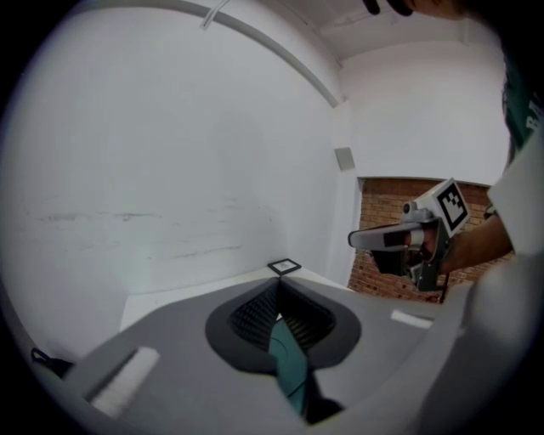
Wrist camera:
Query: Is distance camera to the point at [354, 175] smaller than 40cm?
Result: No.
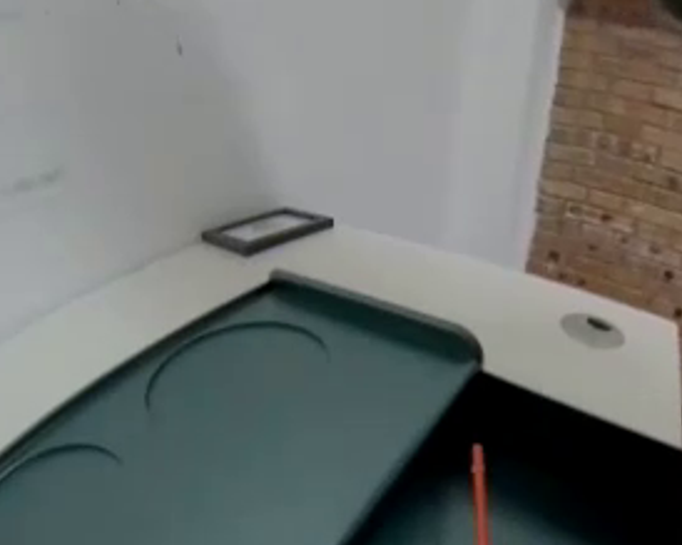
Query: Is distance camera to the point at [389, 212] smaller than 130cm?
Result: Yes.
